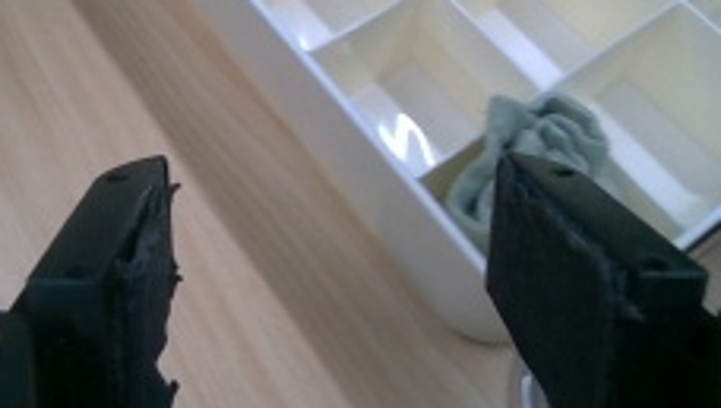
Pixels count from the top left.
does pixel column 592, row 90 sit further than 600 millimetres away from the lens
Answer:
No.
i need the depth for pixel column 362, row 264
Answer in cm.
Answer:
Approximately 25.3 centimetres.
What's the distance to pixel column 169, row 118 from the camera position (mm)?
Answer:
Approximately 272 millimetres.
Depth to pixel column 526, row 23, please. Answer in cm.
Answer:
Approximately 29.6 centimetres.
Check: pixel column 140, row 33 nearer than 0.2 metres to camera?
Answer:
No.
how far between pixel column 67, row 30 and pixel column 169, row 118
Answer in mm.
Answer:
Approximately 68 millimetres.
